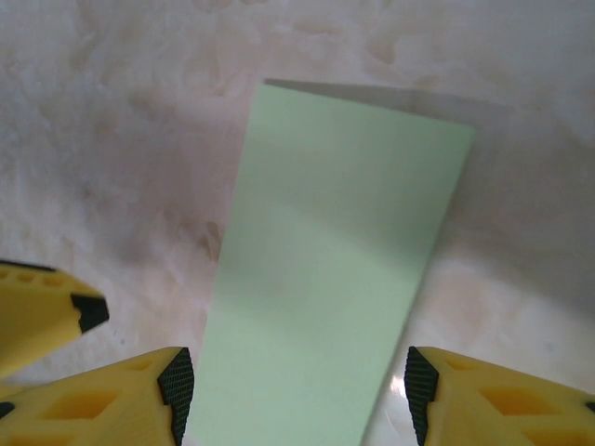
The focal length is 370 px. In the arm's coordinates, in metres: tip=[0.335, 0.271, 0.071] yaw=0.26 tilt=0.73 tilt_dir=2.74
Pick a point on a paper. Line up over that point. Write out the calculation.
Paper: at (346, 185)
Where the gripper would land: (386, 314)
Gap right in the image ≈ -0.015 m
Gap up in the image ≈ 0.051 m
Image right, in the arm's axes = (cos(yaw), sin(yaw)) = (cos(0.26), sin(0.26)) = (0.966, 0.257)
Image up, in the arm's axes = (-sin(yaw), cos(yaw)) = (-0.257, 0.966)
Move = gap right × image right + gap up × image up = -0.015 × (0.966, 0.257) + 0.051 × (-0.257, 0.966) = (-0.028, 0.045) m
New position = tip + move = (0.335, 0.271) + (-0.028, 0.045) = (0.307, 0.316) m
Length of the move = √((-0.028)² + 0.045²) = 0.053 m
Lined up already (within 0.02 m)? 0.053 ≥ 0.02, so no
